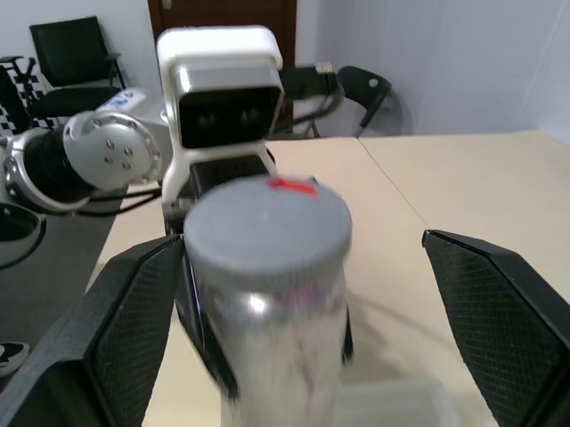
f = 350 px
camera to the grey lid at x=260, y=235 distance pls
3.5 inches
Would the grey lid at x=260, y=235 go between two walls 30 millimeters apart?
No
